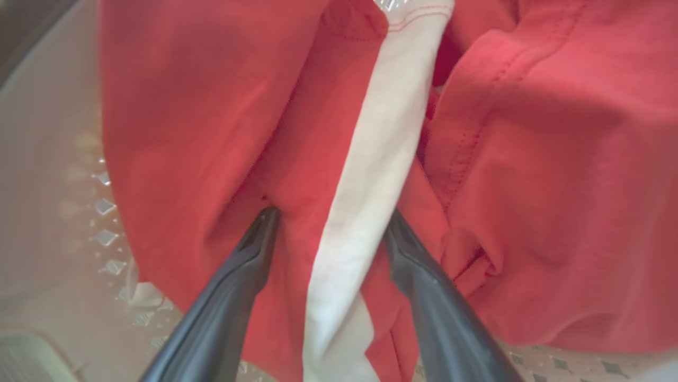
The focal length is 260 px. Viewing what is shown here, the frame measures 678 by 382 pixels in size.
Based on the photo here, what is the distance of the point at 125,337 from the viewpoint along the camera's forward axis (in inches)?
8.37

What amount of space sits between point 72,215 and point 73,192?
2.0 centimetres

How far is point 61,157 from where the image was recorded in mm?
223

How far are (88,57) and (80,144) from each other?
0.266 ft

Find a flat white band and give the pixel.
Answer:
[382,159]

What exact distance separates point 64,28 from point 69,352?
29.9 centimetres

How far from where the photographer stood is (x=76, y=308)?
21.5 centimetres

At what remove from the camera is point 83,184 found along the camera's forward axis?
0.220 m

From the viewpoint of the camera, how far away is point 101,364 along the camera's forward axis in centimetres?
21.2

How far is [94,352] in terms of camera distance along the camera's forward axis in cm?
21.3

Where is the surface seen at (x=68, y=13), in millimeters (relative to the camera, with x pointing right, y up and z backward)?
(-259, 164, -232)

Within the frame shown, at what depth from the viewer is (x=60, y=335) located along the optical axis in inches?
8.44

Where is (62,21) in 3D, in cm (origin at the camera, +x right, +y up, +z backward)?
(-26.4, 15.6, -23.1)

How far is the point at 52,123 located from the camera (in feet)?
0.739
